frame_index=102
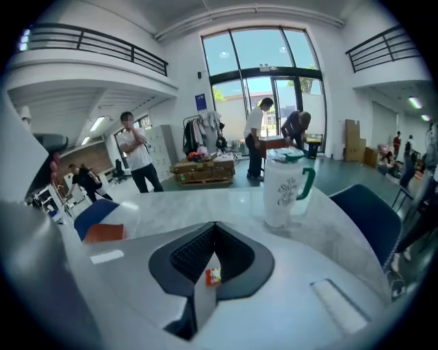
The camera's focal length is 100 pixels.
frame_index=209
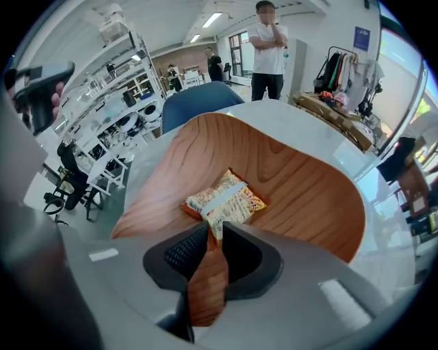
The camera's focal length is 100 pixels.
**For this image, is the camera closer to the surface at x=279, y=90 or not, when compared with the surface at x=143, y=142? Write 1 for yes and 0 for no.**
1

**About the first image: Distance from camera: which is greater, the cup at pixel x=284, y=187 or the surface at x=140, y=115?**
The surface at x=140, y=115.

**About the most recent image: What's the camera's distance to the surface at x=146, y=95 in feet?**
3.3 ft.

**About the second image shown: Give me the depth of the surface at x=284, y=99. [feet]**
6.7 ft.

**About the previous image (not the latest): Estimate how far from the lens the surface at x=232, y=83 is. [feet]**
7.7 ft.

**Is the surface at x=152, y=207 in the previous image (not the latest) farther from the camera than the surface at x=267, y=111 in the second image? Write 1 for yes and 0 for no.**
1

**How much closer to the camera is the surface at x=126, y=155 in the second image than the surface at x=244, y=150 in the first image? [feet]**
5.1 ft.

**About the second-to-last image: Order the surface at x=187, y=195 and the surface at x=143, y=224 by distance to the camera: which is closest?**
The surface at x=143, y=224.

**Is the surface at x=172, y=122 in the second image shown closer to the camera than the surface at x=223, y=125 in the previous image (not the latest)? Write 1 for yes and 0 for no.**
1

